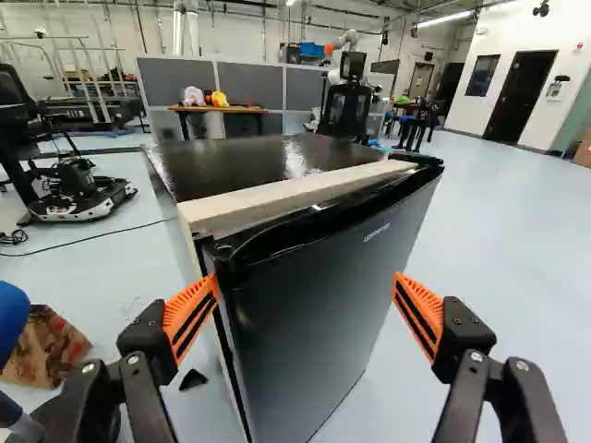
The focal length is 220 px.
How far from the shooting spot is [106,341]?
2.820 feet

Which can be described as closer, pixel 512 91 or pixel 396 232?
pixel 396 232

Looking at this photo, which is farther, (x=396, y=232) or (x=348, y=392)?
(x=348, y=392)

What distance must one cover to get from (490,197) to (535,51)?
490.1cm

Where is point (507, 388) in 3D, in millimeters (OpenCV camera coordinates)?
(94, 73, 99)

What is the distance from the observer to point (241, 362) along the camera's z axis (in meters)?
0.284

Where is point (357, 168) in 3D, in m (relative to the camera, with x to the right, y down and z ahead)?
(0.091, -0.106, 0.376)

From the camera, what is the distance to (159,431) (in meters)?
0.077

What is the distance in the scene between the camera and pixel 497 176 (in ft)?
10.427

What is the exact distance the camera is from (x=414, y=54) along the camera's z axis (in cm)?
676.8

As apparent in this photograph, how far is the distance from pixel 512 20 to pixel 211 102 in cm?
699.5

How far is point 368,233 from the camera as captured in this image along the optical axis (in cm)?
32.8

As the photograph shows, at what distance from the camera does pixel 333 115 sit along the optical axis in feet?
6.014

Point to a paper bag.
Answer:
(46, 349)

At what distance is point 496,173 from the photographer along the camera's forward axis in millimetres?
3303

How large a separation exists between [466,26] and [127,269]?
9.525m

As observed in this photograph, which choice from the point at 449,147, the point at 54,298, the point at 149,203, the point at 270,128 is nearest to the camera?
the point at 54,298

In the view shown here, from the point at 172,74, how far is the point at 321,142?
2849mm
